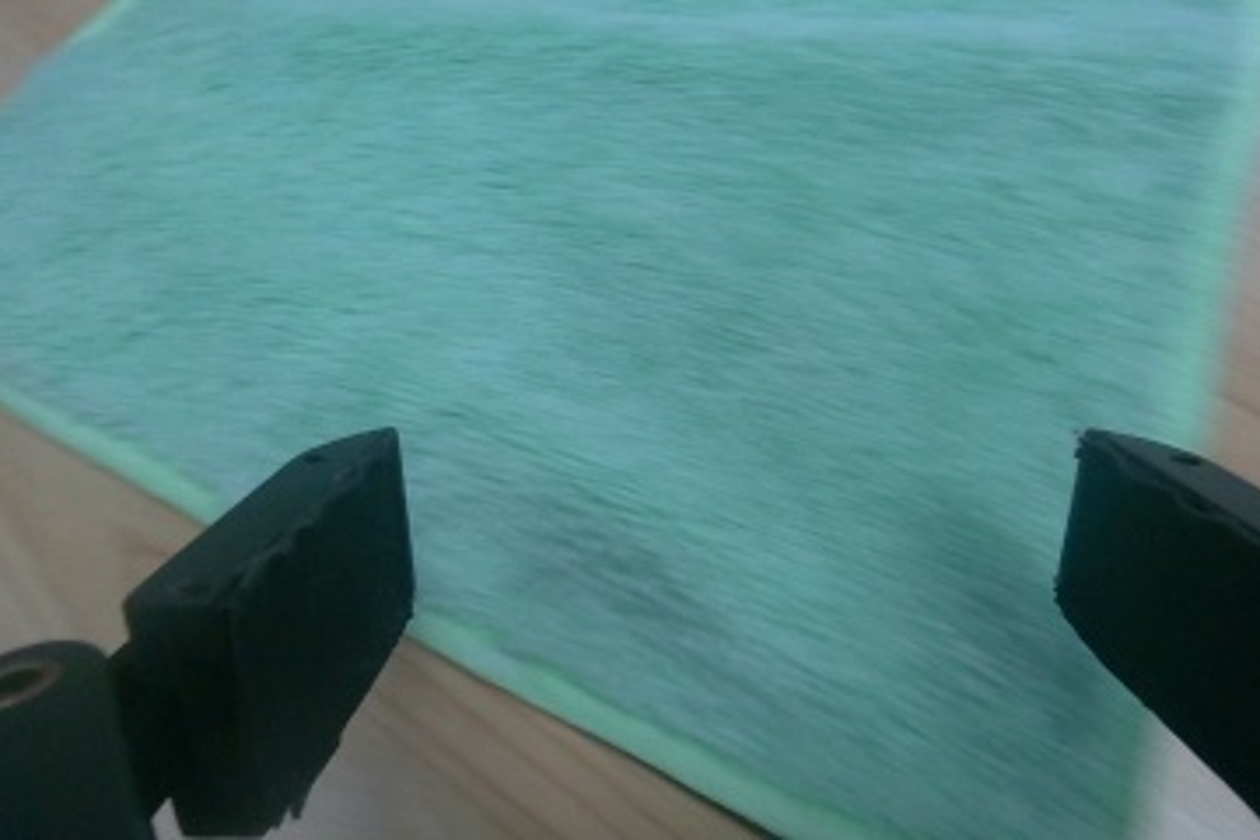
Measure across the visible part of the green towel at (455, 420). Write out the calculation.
Real size ~ 20.4 cm
Edges: (36, 420), (1205, 420)
Apparent size = 1205 - 36 = 1169 px
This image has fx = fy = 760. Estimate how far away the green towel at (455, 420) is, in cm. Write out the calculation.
Distance from the camera = focal length * real size / apparent size = 760 * 20.4 / 1169 = 13.3 cm
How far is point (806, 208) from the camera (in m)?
0.148
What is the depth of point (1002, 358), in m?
0.131
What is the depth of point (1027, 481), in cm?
12.1
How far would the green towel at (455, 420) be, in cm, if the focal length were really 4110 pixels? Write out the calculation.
Distance from the camera = focal length * real size / apparent size = 4110 * 20.4 / 1169 = 71.7 cm
